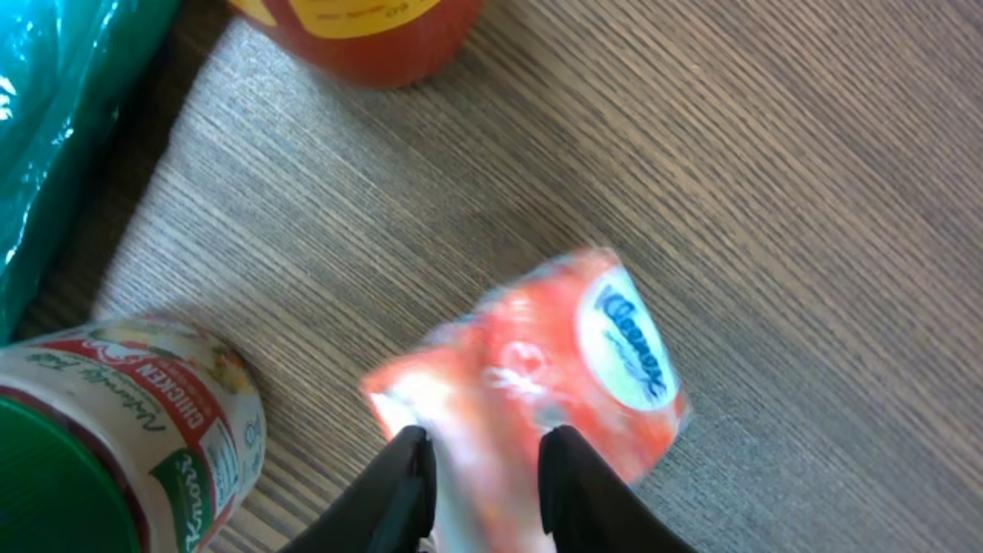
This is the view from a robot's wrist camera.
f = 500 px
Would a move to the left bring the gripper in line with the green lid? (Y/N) Y
